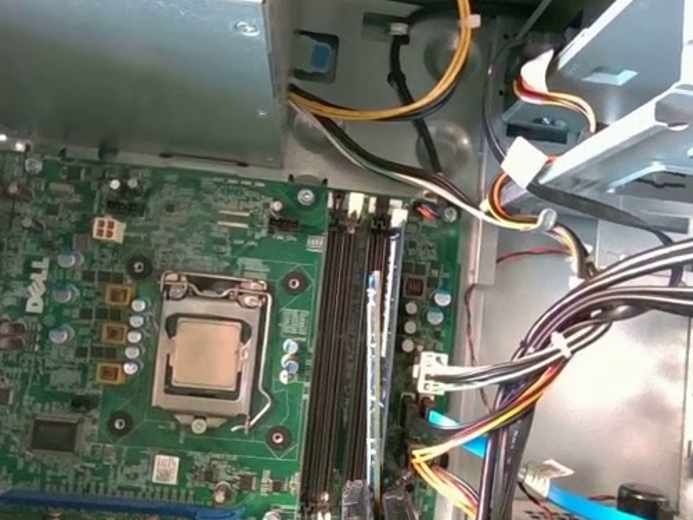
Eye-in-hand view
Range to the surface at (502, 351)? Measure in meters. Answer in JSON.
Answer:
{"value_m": 0.29}
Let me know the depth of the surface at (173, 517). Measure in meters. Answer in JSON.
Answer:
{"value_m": 0.24}
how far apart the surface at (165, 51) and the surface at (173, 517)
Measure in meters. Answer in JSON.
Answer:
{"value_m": 0.19}
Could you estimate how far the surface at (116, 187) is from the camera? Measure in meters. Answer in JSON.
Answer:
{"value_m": 0.26}
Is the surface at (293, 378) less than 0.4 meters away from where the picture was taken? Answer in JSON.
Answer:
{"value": true}
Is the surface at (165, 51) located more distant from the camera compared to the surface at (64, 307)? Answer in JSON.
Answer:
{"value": false}
